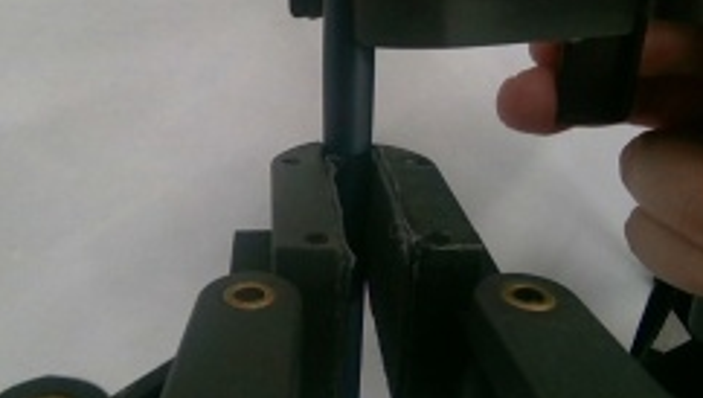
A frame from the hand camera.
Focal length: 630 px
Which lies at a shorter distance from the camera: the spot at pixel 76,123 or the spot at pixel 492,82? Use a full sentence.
Of the spot at pixel 76,123 and the spot at pixel 492,82, nearest the camera position is the spot at pixel 76,123.
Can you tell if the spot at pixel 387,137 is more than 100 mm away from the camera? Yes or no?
yes
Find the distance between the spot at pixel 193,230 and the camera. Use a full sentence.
The spot at pixel 193,230 is at a depth of 176 mm.
